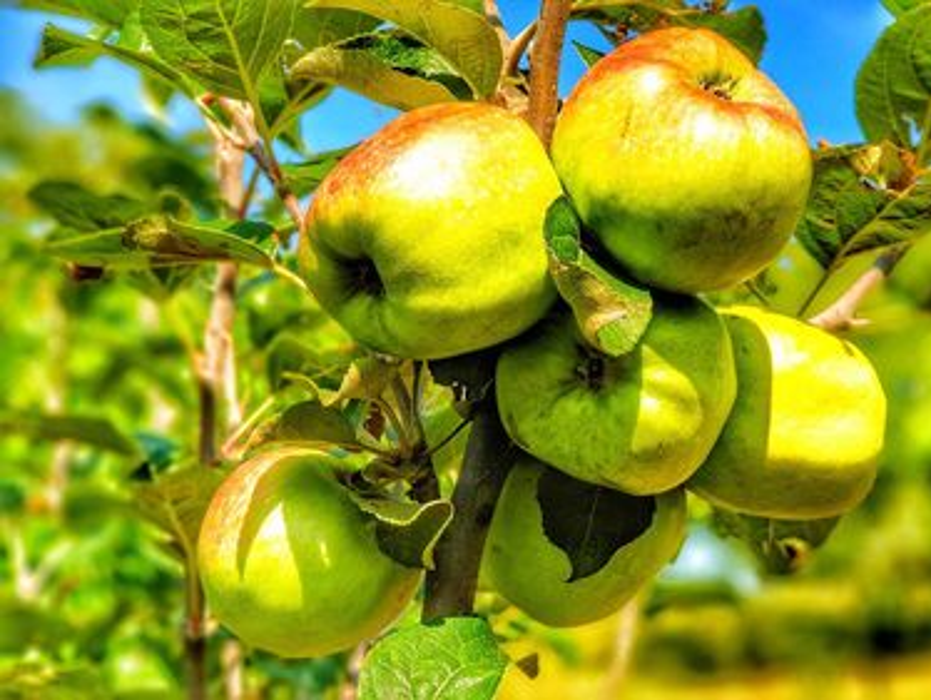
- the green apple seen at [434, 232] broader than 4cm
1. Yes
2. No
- 1. Yes
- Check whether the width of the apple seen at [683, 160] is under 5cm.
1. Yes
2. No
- 2. No
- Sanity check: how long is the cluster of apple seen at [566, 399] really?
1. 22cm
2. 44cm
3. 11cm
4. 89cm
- 1. 22cm
